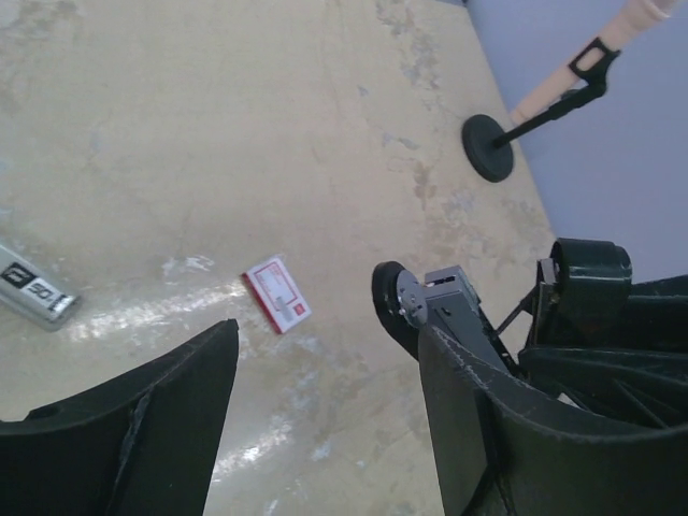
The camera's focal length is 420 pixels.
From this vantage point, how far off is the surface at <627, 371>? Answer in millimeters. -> Somewhere near 176 millimeters.
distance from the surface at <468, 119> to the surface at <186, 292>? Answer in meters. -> That's roughly 0.524 meters.
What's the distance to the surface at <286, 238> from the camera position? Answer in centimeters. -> The surface at <286, 238> sits about 43.6 centimeters away.
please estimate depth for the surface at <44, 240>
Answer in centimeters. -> About 31.6 centimeters.
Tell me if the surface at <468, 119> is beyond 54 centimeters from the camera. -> yes
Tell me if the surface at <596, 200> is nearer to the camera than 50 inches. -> yes
